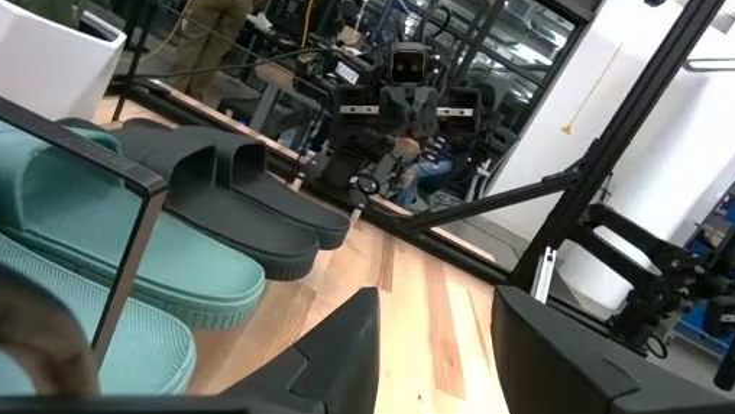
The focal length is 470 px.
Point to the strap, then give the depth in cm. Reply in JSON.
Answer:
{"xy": [213, 164], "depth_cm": 42.9}

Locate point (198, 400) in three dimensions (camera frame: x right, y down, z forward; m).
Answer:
(-0.013, 0.015, 0.036)

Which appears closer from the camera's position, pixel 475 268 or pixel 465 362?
pixel 465 362

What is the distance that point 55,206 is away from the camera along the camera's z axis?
0.294 meters

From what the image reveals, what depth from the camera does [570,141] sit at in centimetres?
455.1

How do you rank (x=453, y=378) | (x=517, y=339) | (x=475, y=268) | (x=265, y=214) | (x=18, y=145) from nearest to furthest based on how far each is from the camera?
(x=517, y=339)
(x=18, y=145)
(x=265, y=214)
(x=453, y=378)
(x=475, y=268)

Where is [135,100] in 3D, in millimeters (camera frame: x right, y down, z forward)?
(-365, -167, 767)

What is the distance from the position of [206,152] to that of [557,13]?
4.851 meters

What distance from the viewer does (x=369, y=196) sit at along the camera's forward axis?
2.674ft

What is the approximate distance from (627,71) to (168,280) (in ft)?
16.459

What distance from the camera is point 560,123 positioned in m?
4.532

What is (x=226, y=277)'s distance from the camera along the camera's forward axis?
312 millimetres

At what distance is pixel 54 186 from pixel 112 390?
6.44 inches

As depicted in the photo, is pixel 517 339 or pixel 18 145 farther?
pixel 18 145

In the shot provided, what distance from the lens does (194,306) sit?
0.277m

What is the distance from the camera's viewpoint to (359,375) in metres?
0.073

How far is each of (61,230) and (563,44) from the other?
4.905m

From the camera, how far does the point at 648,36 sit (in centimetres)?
428.3
